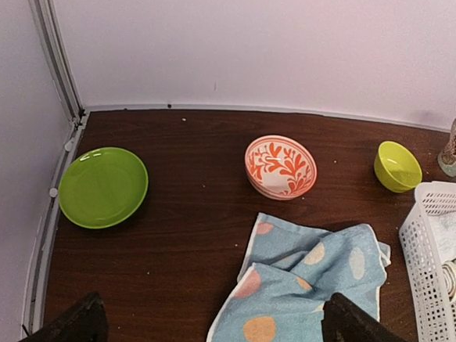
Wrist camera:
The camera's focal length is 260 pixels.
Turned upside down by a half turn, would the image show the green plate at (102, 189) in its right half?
yes
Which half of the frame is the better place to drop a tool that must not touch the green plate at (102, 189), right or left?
right
